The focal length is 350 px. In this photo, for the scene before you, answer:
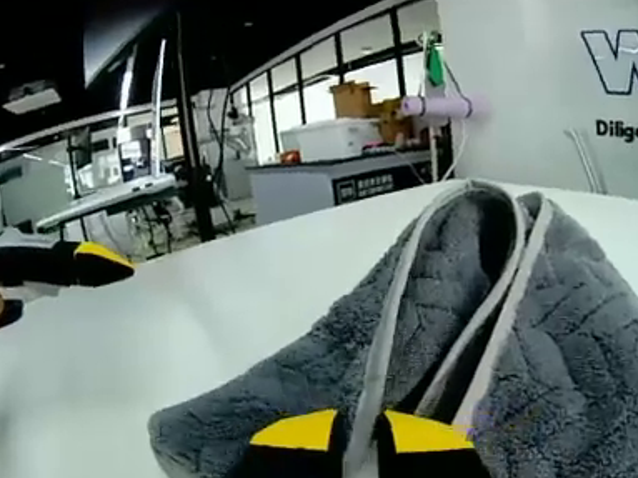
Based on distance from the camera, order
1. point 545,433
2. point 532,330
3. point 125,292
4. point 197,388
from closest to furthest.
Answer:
1. point 545,433
2. point 532,330
3. point 197,388
4. point 125,292

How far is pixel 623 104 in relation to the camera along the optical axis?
1.320 m

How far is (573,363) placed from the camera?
0.095 metres

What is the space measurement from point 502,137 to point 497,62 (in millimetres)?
517

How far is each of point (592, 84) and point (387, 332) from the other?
2.271 m

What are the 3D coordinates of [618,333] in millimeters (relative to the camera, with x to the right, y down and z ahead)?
(109, 36, 89)

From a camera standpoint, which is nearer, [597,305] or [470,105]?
[597,305]

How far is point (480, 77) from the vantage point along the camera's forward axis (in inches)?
77.56

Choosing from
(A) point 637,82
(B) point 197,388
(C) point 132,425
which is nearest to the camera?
(C) point 132,425

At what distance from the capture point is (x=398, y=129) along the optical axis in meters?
2.332

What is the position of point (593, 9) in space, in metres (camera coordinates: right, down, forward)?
(1.585, -1.404, 1.239)

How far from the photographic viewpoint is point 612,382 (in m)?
0.083

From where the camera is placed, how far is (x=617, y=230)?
35.9cm

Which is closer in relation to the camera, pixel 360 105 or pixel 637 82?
pixel 637 82

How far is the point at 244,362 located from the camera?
24.5 cm

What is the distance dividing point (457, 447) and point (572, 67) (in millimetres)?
2325

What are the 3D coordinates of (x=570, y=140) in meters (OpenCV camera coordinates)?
(1.514, -0.611, 1.658)

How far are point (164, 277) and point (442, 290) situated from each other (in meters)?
0.419

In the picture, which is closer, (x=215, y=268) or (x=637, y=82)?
(x=215, y=268)

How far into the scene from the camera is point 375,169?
2132mm

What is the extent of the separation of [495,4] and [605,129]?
42.93 inches

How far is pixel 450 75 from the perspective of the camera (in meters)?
2.114

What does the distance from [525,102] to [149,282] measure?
2252 mm
